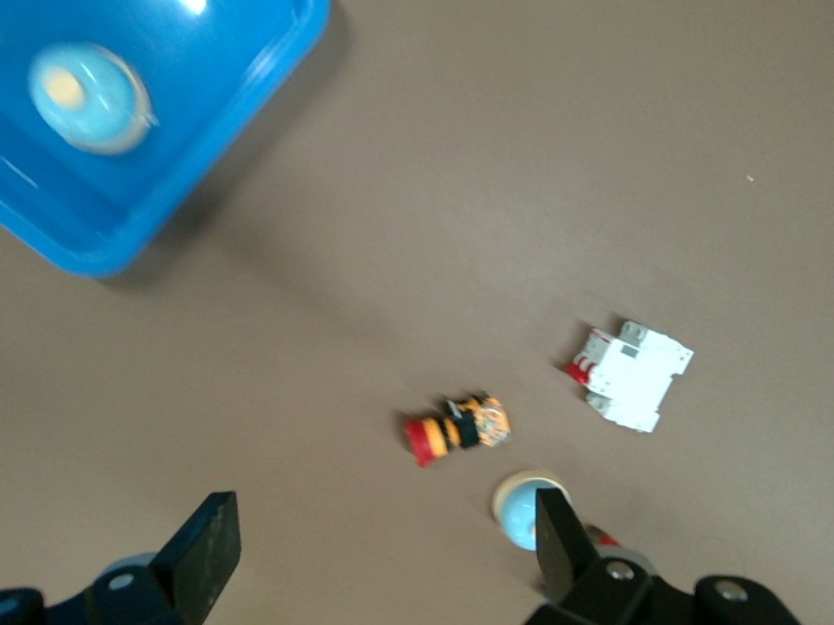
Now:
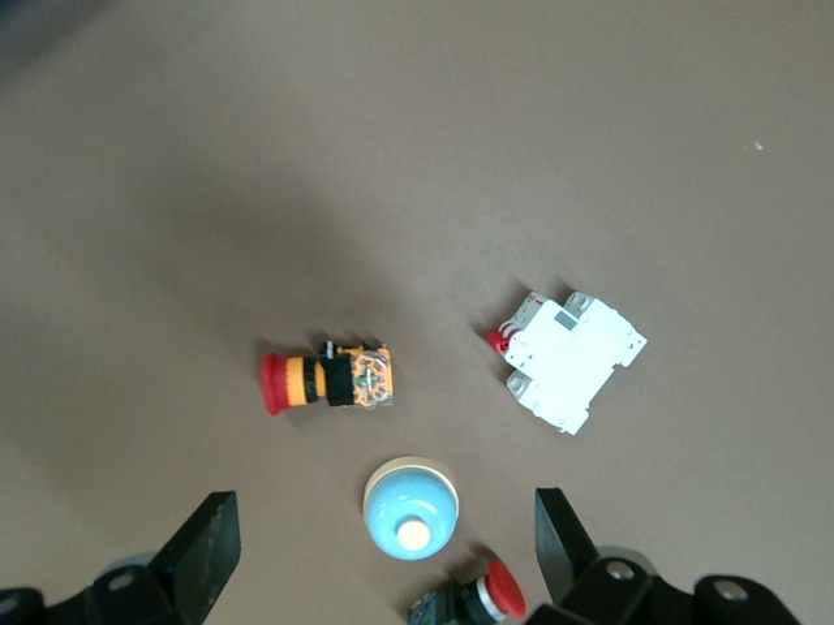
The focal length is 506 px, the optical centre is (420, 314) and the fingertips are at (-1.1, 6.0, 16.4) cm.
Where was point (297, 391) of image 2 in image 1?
[438, 445]
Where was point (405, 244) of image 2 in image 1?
[491, 314]
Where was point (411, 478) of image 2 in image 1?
[530, 489]
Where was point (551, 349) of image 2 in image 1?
[623, 374]
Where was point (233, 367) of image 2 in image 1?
[381, 437]
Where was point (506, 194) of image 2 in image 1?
[560, 259]
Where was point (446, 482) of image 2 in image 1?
[555, 485]
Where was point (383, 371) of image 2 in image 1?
[499, 417]
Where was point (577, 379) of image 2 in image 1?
[646, 391]
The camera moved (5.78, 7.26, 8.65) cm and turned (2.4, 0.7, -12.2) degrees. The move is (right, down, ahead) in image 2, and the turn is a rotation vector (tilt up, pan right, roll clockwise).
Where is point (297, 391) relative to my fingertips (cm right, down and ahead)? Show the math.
In image 1: (438, 445)
Lens distortion: small
Corrected for the turn = (438, 445) rotated by (-2.4, -0.7, 12.2) degrees = (401, 468)
Shift in x = 401 - 297 = 104 px
Pixels from centre = 401 - 420 = -19 px
Depth = (focal length * move right - pixels from centre * move ahead) / shift = (506 * 5.78 - (-19) * 8.65) / 104 = (2924.68 - (-164.35)) / 104 = 3089.03 / 104 = 29.7 cm
Right of the camera = (x - centre x) * depth / focal length = (297 - 420) * 29.7 / 506 = -7.2 cm
Down from the camera = (y - centre y) * depth / focal length = (391 - 314) * 29.7 / 506 = 4.5 cm
From the fingertips = (right, down, depth) - fingertips = (-7.2, 4.5, 29.7) - (-1.1, 6.0, 16.4) = (-6.1, -1.5, 13.3) cm
If I closed now, would that point be between the fingertips? no
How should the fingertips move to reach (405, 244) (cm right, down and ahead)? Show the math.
In image 1: (491, 314)
Lens distortion: small
Corrected for the turn = (491, 314) rotated by (-2.4, -0.7, 12.2) degrees = (481, 349)
Shift in y = 349 - 244 = 105 px
Pixels from centre = 349 - 314 = 35 px
Depth = (focal length * move down - pixels from centre * move ahead) / shift = (506 * 7.26 - 35 * 8.65) / 105 = (3673.56 - 302.75) / 105 = 3370.81 / 105 = 32.1 cm
Right of the camera = (x - centre x) * depth / focal length = (405 - 420) * 32.1 / 506 = -1.0 cm
Down from the camera = (y - centre y) * depth / focal length = (244 - 314) * 32.1 / 506 = -4.4 cm
From the fingertips = (right, down, depth) - fingertips = (-1.0, -4.4, 32.1) - (-1.1, 6.0, 16.4) = (0.1, -10.4, 15.7) cm
If I closed now, would that point be between the fingertips? no
